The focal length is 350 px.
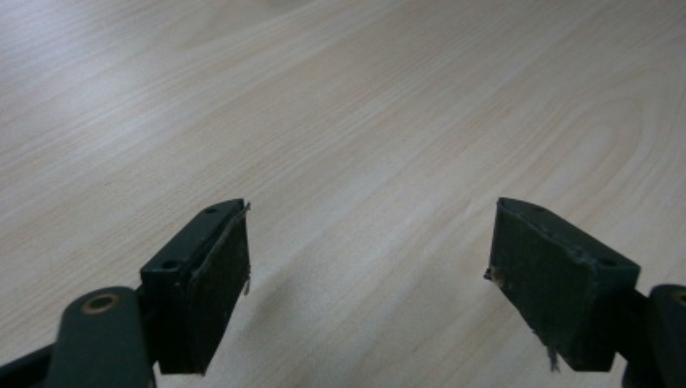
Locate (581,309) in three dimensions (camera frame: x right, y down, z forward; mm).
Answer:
(44, 22, 65)

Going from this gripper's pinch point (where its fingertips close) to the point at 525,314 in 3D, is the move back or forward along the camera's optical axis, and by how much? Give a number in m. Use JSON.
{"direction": "back", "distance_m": 0.031}

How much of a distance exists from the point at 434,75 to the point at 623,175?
0.092m

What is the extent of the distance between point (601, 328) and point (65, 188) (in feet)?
0.584

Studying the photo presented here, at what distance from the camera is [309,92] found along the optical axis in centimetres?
16.8

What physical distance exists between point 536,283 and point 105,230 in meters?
0.141

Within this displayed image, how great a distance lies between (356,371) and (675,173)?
0.150 metres

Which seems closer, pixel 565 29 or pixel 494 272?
pixel 494 272

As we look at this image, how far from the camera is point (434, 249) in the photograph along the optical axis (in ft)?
0.412

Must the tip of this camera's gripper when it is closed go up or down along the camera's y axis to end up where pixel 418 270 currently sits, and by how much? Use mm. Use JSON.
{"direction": "down", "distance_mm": 19}

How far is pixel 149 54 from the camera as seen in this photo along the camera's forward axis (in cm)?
18.4

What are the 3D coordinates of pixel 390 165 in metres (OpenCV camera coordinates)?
(0.020, -0.012, 0.145)

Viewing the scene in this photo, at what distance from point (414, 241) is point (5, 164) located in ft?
0.561

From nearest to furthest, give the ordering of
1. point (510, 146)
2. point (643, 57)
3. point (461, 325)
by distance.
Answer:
point (461, 325) < point (510, 146) < point (643, 57)

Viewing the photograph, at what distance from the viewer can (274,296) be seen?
0.117 m

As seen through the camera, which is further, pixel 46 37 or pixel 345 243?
pixel 46 37

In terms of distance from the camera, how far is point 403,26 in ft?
0.643

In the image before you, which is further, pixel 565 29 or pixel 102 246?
pixel 565 29

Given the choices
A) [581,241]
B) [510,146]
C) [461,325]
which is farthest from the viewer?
[510,146]

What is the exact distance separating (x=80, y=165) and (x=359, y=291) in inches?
5.01

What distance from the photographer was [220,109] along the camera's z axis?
0.534ft

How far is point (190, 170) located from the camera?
5.68 inches

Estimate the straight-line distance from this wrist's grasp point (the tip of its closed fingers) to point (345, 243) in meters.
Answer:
0.019

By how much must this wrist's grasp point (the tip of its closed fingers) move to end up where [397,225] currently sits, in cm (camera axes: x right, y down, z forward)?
(1.0, 0.4, 1.7)

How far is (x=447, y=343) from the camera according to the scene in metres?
0.109

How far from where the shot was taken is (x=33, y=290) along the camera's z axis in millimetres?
118

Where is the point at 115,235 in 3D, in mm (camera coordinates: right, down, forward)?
(-84, 15, 129)
